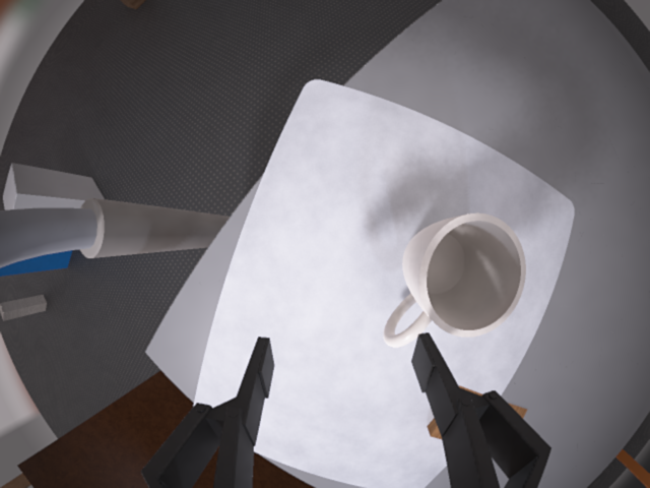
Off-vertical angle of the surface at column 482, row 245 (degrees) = 4
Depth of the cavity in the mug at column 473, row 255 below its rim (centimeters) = 9.1
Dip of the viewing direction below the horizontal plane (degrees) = 83
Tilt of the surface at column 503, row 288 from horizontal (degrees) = 89
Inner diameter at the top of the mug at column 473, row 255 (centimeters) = 7.4
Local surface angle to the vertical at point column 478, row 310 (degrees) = 2
